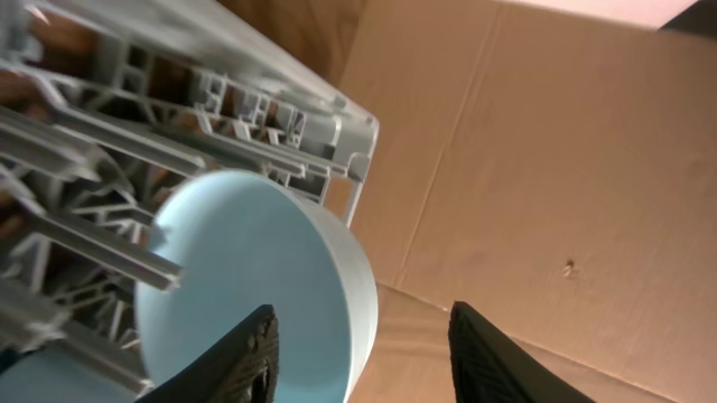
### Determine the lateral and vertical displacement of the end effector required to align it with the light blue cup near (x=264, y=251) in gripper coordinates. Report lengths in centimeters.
Shift 4.9 cm to the left and 3.5 cm down.

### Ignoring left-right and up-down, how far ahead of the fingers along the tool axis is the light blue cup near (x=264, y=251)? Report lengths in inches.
That'd be 3.7 in.

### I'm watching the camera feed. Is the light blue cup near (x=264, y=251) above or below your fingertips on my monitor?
The light blue cup near (x=264, y=251) appears above the fingertips in the picture.

